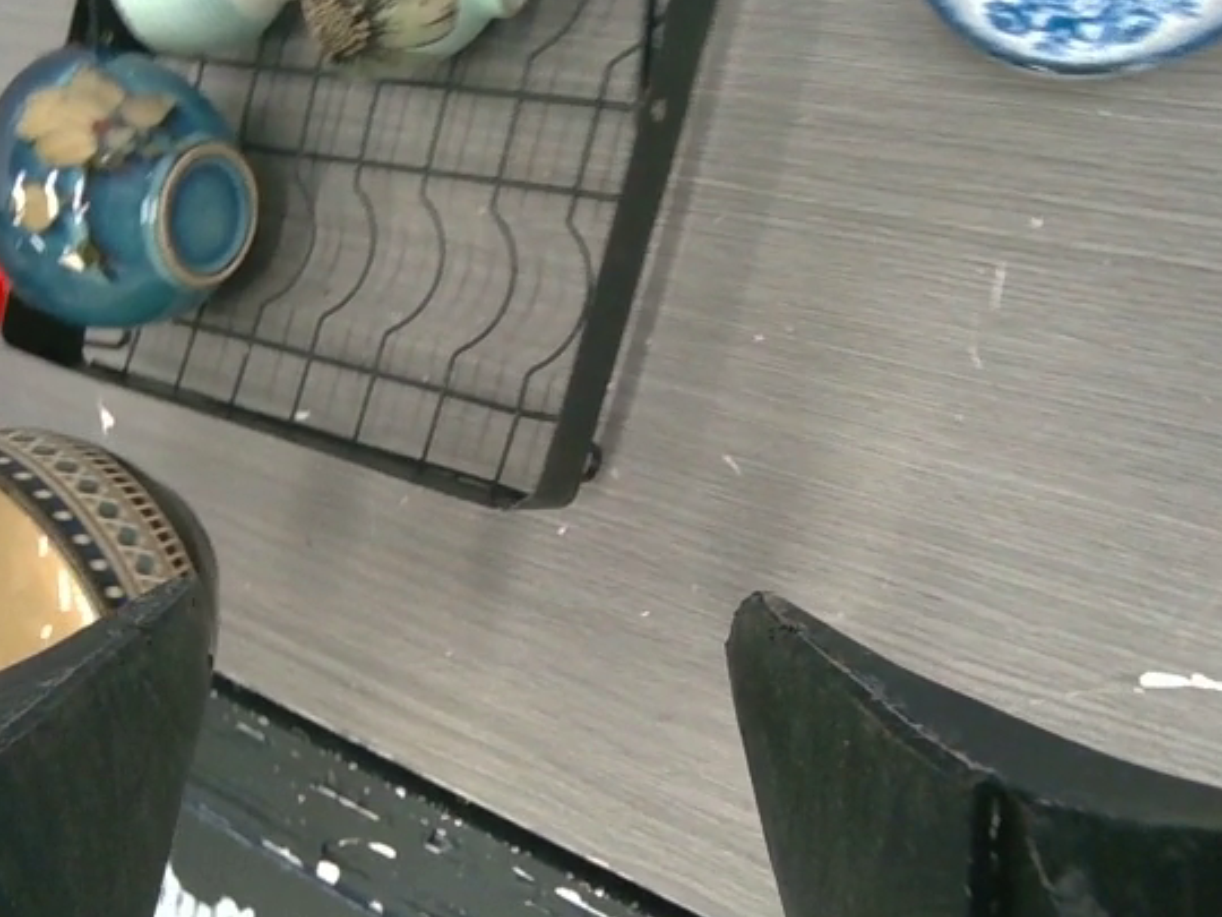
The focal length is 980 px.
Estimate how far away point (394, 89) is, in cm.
44.2
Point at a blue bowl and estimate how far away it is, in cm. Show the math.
Location: (114, 175)
Edges: (118, 55), (118, 327)
Size in the image = 327 - 55 = 272 px
True size: about 10.9 cm
Depth = focal length * true size / size in the image = 980 * 10.9 / 272 = 39.3 cm
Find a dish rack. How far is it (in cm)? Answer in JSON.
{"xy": [408, 340], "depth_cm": 45.1}
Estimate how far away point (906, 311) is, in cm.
36.2
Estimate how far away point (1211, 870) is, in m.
0.051
